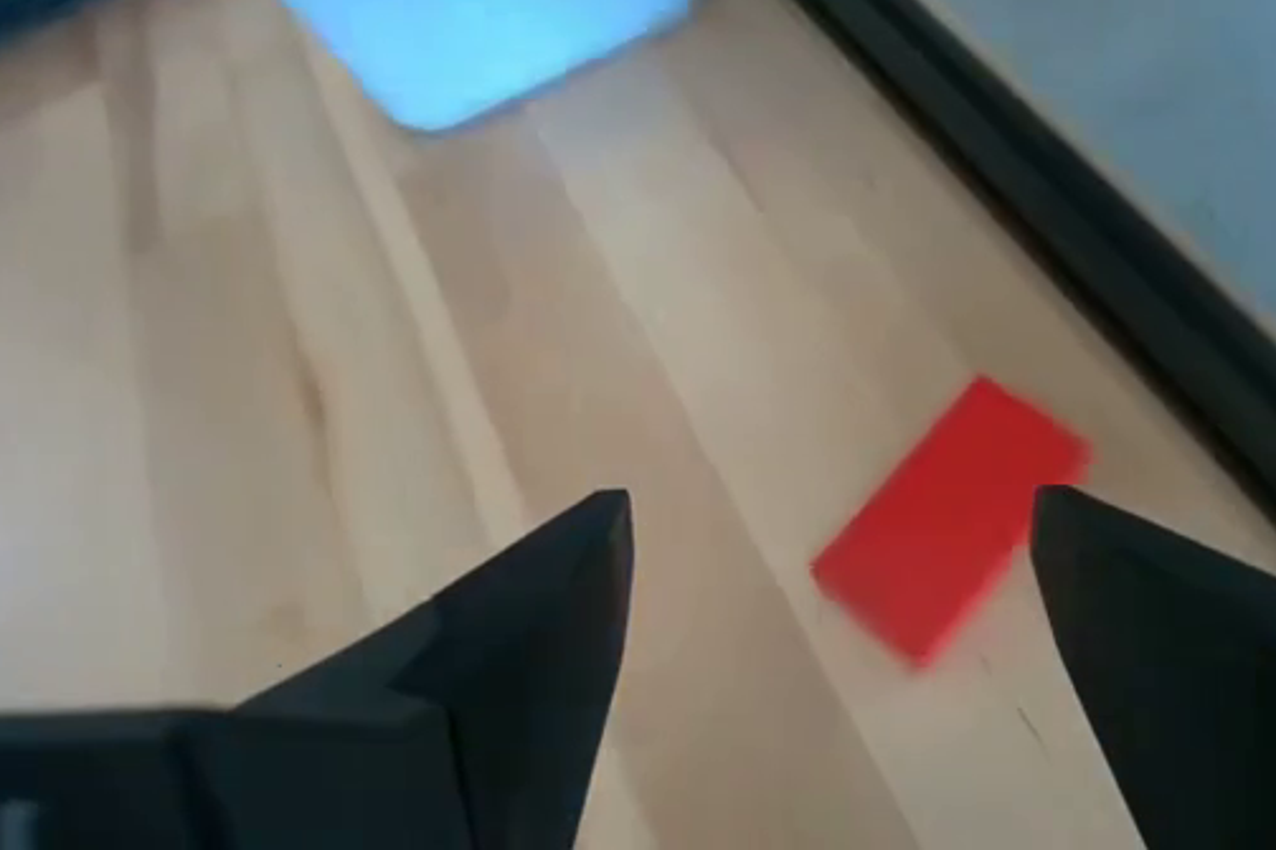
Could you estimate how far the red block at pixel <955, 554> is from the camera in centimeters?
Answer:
17.7 cm
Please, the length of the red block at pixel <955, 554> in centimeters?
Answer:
6.3 cm
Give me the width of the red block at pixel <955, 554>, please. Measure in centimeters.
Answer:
3.2 cm
